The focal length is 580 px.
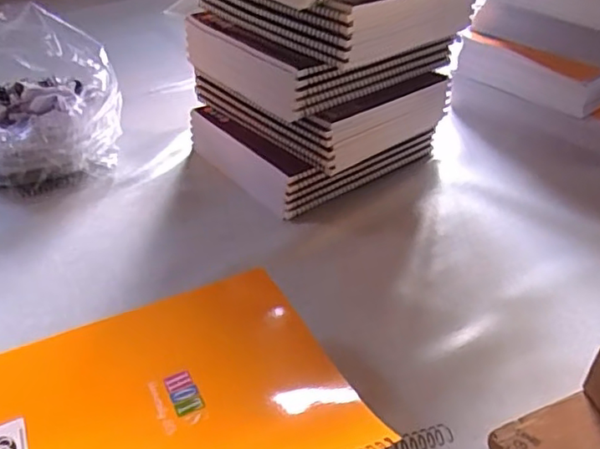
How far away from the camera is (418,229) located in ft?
2.059

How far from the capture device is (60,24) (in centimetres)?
67.2

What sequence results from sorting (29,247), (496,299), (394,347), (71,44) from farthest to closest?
1. (71,44)
2. (29,247)
3. (496,299)
4. (394,347)

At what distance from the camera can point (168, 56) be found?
959 mm

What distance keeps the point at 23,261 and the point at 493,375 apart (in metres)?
0.450

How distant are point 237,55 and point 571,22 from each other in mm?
409

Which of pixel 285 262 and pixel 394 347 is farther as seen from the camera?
pixel 285 262

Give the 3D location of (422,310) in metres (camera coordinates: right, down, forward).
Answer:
(0.112, 0.078, 0.528)

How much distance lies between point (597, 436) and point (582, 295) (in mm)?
167

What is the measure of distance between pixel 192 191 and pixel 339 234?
7.35 inches

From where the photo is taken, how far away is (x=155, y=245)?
23.90 inches

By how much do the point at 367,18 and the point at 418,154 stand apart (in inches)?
9.89

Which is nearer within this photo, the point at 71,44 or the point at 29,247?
the point at 29,247

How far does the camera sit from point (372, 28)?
52.8 centimetres

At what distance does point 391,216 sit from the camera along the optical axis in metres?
0.644

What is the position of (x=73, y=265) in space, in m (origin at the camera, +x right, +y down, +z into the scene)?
(-0.221, 0.039, 0.576)

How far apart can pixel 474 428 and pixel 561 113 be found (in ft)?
1.488

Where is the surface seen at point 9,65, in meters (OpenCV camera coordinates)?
(-0.352, -0.194, 0.703)

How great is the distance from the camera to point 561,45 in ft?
2.309

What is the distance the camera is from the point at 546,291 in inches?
21.55

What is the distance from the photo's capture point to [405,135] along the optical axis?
653 millimetres

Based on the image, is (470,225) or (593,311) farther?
(470,225)

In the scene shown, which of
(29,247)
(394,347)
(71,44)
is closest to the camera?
(394,347)
